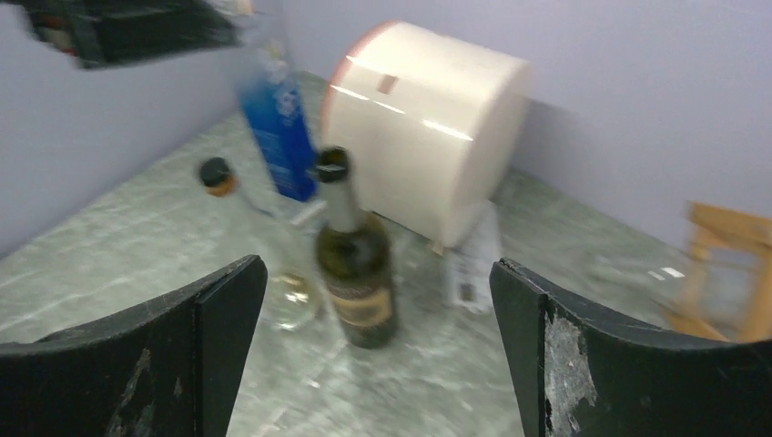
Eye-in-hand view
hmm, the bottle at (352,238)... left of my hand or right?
Left.
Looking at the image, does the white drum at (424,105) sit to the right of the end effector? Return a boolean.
True
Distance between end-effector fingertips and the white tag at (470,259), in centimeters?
42.0 centimeters.
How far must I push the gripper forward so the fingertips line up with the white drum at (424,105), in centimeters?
26.0 centimeters.
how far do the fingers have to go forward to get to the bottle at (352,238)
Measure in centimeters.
11.5 centimeters.
